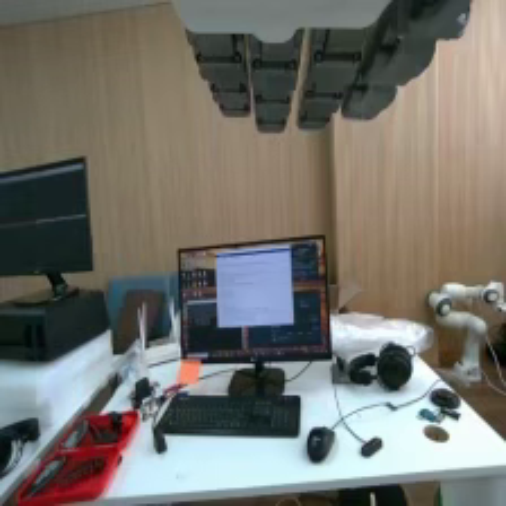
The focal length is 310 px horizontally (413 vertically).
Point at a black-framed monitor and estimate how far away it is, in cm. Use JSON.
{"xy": [263, 303], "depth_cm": 108.6}
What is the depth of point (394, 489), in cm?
101.0
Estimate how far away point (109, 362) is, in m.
1.344
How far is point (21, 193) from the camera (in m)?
1.210
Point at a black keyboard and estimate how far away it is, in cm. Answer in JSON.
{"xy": [204, 414], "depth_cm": 97.4}
